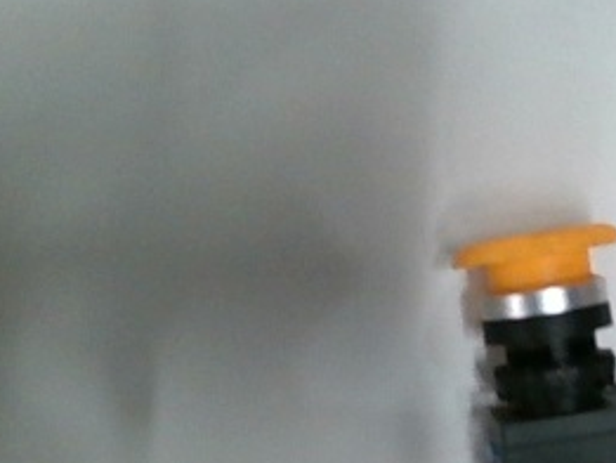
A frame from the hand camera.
<question>Locate the button with one point. Write not visible for anything that's not in the picture.</question>
<answer>(560, 412)</answer>
<question>Compute the norm of the vector from the surface at (64, 161) to the surface at (440, 161). Use cm.</question>
<answer>9.2</answer>
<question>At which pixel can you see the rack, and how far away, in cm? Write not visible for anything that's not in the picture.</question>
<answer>not visible</answer>
